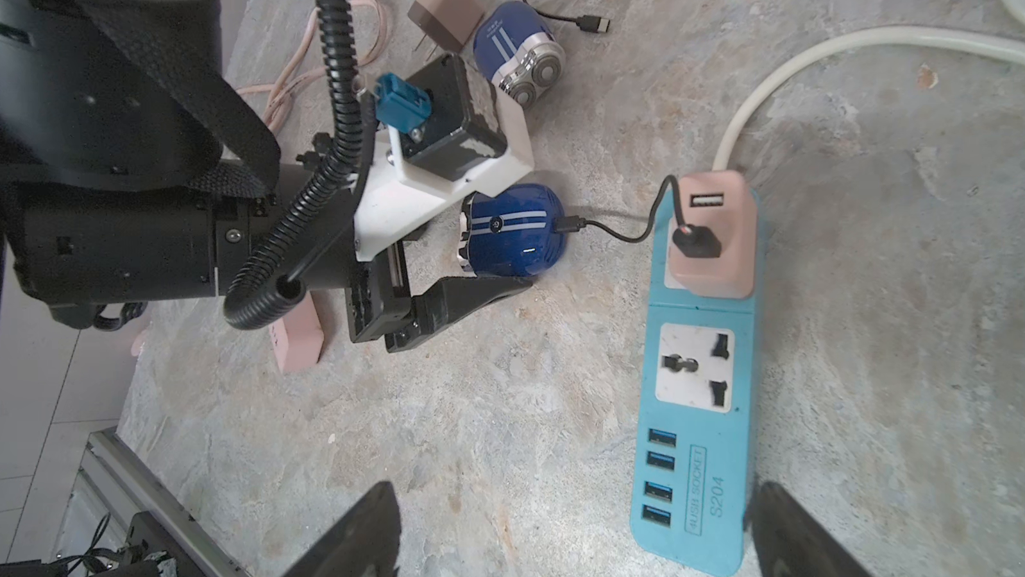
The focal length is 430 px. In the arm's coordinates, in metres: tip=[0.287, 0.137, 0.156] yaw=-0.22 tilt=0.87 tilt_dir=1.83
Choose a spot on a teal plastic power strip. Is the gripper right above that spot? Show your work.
Teal plastic power strip: pixel (703, 414)
Spot straight below the gripper: (699, 446)
Offset right in the picture ≈ 0.003 m
Offset up in the picture ≈ 0.013 m
Picture right, in the arm's axes = (cos(yaw), sin(yaw)) = (cos(-0.22), sin(-0.22)) = (0.976, -0.218)
Picture up, in the arm's axes = (-sin(yaw), cos(yaw)) = (0.218, 0.976)
Move = offset right · picture right + offset up · picture up = 0.003 · (0.976, -0.218) + 0.013 · (0.218, 0.976) = (0.006, 0.012) m
New position = tip + move = (0.287, 0.137) + (0.006, 0.012) = (0.293, 0.149) m
Length of the move = √(0.006² + 0.012²) = 0.013 m
Lined up (within 0.02 m)? 0.013 < 0.02, so yes
